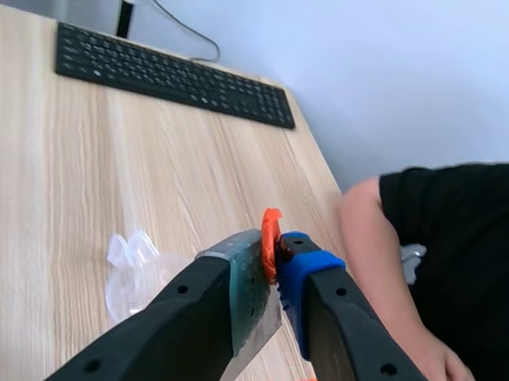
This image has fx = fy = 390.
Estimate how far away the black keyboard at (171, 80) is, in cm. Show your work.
Physical span ≈ 40.6 cm
Edge pixels: (56, 47), (291, 115)
Span in the image = √((291 - 56)² + (115 - 47)²) = 245 px
Distance = focal length · physical span / span in the image = 390 · 40.6 / 245 = 64.6 cm
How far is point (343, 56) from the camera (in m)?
0.800
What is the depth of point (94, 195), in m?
0.476
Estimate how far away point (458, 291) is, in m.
0.572
